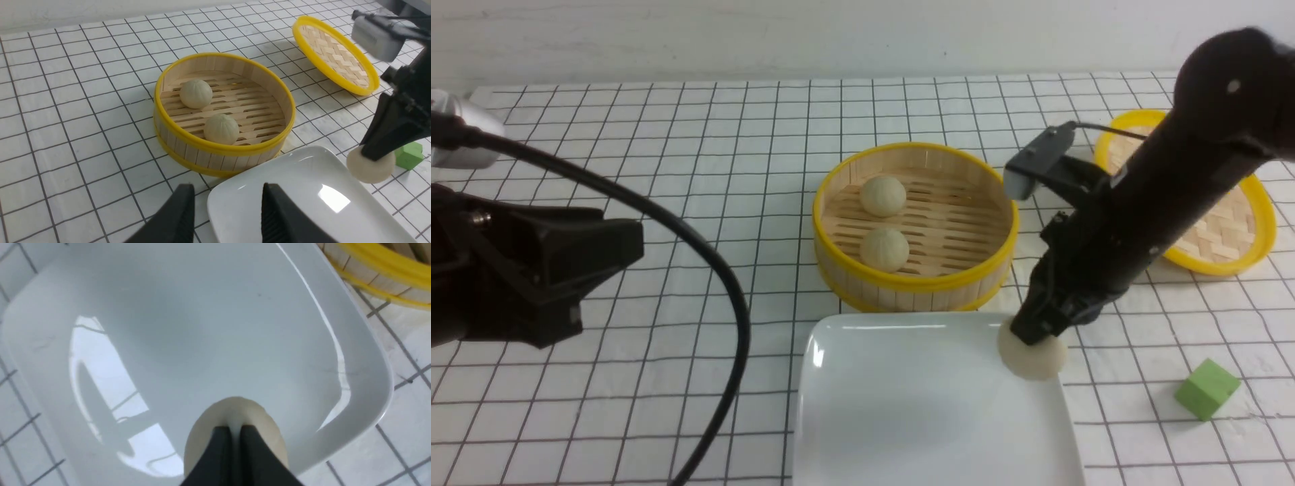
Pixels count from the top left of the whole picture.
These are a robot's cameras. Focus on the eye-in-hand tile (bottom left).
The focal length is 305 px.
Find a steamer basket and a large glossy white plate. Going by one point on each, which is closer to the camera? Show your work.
Steamer basket: at (380, 267), depth ~ 14.8 cm
Large glossy white plate: at (168, 327), depth ~ 23.7 cm
Comparison: 14.8 < 23.7
Closer to the camera: steamer basket
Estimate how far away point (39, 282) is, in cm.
25.9
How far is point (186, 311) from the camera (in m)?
0.233
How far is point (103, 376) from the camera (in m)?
0.253
